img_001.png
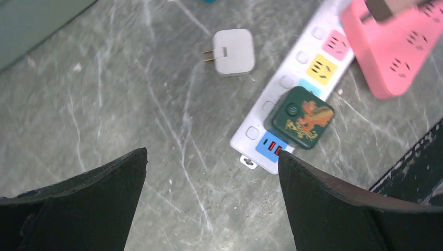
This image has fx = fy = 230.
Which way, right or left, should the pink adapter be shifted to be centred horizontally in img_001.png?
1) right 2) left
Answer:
2
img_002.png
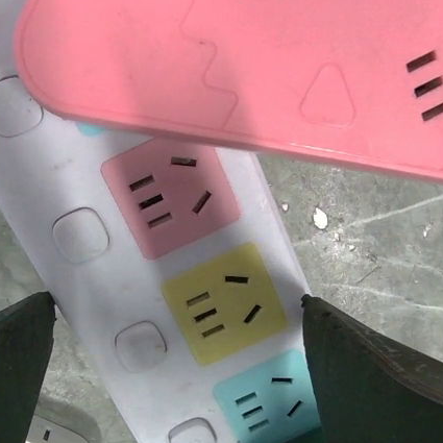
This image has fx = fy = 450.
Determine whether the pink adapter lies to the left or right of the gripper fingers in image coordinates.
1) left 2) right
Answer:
2
